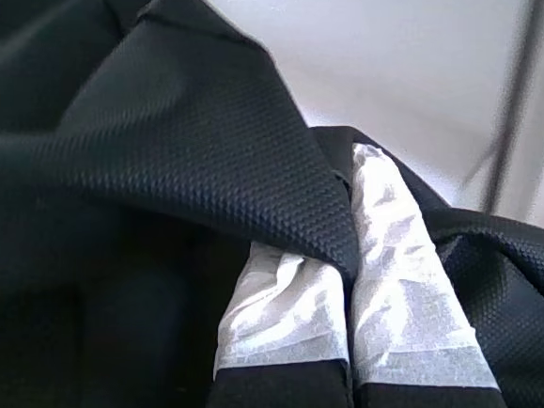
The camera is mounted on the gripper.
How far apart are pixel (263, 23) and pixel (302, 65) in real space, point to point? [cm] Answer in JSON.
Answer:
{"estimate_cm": 7.9}
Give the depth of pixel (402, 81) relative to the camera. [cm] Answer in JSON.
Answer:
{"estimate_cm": 74.6}
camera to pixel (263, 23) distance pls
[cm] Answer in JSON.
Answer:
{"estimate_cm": 85.4}
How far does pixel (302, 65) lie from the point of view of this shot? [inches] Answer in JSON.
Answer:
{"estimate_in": 34.0}
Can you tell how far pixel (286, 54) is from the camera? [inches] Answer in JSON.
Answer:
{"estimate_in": 34.0}
